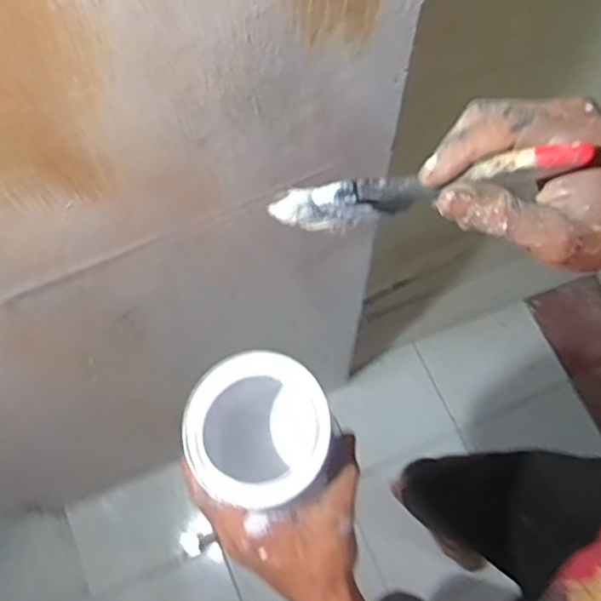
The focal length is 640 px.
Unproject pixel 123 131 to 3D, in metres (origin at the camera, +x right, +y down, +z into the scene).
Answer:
(-0.112, -0.107, 0.404)

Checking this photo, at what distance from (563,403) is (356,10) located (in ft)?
4.193

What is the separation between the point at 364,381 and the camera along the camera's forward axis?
4.902 ft

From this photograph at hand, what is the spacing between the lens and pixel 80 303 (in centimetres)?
58.6

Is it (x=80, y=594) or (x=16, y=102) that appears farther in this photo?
(x=80, y=594)

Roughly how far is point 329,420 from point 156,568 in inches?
44.63

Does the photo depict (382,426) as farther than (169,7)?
Yes

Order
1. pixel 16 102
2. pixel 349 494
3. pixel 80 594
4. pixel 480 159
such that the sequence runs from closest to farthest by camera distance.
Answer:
1. pixel 480 159
2. pixel 16 102
3. pixel 349 494
4. pixel 80 594

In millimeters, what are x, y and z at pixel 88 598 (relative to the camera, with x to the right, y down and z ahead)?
(-467, 656, 1403)

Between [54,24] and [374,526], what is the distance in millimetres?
1285

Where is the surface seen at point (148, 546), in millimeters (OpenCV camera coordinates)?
(-336, 545, 1412)

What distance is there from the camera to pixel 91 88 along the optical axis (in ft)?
1.199

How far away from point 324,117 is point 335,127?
0.021 m

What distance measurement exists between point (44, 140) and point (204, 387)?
196 millimetres

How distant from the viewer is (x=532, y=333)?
149.0 cm

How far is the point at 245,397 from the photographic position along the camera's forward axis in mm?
553

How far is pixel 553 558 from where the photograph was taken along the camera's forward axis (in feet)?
2.262

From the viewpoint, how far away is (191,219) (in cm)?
54.7

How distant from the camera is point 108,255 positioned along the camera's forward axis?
1.783 feet

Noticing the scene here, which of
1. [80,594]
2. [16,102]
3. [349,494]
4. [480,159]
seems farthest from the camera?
[80,594]

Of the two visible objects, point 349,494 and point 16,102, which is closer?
point 16,102

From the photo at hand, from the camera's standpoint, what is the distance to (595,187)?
31.5 cm

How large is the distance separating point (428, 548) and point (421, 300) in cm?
55.0
